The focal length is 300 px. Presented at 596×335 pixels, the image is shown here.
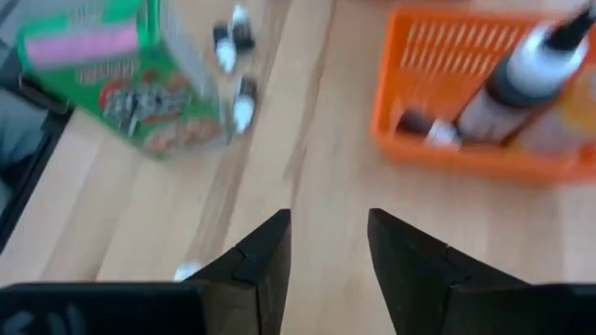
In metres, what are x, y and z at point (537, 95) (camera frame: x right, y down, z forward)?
(0.129, -0.040, 0.162)

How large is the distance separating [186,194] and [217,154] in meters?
0.042

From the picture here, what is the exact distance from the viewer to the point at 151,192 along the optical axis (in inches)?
9.99

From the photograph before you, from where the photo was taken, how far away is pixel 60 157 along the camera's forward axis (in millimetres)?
276

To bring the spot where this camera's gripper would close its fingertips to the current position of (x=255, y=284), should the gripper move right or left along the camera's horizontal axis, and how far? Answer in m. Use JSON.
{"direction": "left", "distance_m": 0.019}

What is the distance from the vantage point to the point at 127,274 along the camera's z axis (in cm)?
23.2

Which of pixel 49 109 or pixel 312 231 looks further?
pixel 49 109

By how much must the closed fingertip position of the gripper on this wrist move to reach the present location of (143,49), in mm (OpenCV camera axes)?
(-91, -80, 44)

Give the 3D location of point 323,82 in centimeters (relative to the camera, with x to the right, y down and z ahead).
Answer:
(2.1, -7.9, 27.2)

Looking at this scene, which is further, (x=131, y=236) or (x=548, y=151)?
(x=131, y=236)

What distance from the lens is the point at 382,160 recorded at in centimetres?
24.1

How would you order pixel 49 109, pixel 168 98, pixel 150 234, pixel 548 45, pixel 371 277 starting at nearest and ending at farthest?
pixel 548 45 → pixel 168 98 → pixel 371 277 → pixel 150 234 → pixel 49 109

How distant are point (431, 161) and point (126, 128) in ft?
0.718

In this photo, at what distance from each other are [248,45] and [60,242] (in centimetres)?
23.6

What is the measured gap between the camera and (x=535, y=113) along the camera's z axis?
0.182 metres

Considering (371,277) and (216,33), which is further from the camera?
(216,33)

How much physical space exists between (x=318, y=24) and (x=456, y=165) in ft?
0.610

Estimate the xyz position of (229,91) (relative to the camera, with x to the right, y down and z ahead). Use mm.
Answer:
(-66, -72, 279)

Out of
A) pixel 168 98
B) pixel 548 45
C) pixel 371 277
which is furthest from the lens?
pixel 371 277

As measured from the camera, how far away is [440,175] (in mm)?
232

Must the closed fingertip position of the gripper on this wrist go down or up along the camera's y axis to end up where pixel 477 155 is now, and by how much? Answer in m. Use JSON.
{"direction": "up", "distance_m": 0.027}

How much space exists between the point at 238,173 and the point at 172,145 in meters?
0.058

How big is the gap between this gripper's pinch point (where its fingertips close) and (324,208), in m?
0.125

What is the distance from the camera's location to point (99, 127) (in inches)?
11.13

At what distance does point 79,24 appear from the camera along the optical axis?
0.497ft

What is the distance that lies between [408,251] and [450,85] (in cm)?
22.5

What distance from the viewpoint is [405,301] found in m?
0.076
